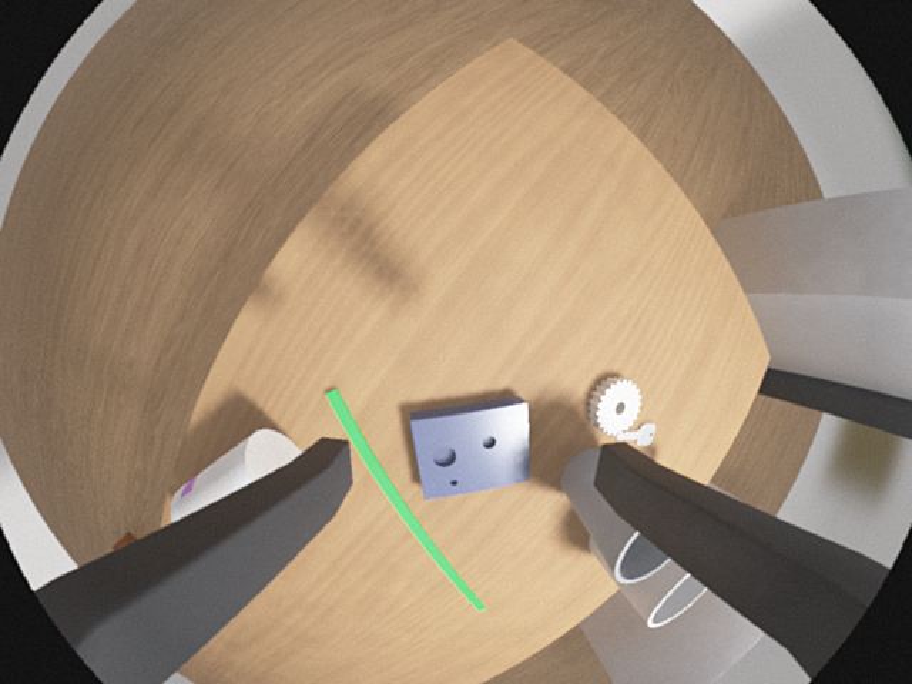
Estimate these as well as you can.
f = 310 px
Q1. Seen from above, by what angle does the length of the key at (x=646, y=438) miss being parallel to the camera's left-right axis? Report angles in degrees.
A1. 9°

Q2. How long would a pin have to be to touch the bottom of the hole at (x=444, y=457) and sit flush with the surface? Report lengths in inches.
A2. 0.2 inches

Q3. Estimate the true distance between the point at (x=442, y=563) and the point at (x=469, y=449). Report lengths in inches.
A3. 4.8 inches

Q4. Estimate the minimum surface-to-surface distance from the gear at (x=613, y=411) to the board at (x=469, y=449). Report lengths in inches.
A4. 2.2 inches

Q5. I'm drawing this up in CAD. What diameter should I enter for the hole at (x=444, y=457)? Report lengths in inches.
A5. 0.6 inches

